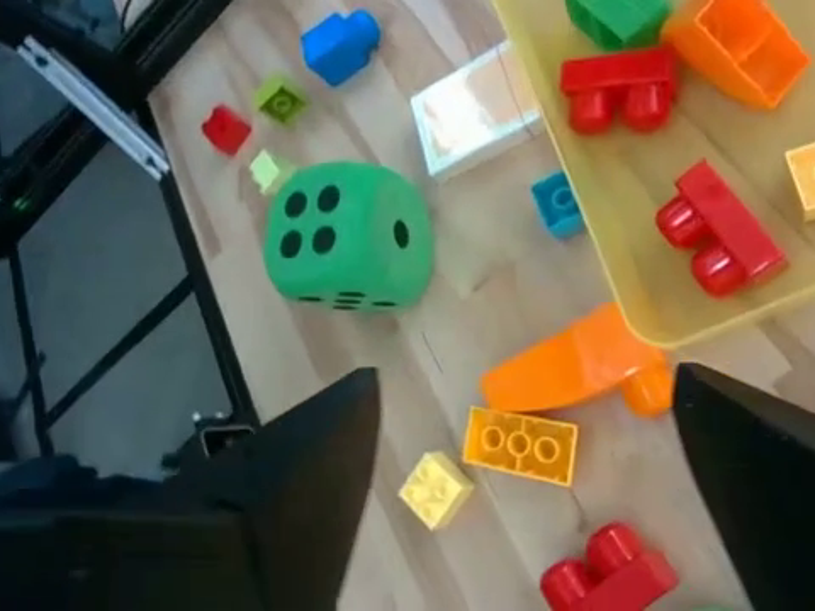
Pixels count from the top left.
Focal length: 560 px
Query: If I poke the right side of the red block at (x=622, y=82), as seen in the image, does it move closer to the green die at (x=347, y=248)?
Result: Yes
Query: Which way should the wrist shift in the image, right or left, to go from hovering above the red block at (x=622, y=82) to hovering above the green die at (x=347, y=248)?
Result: Left
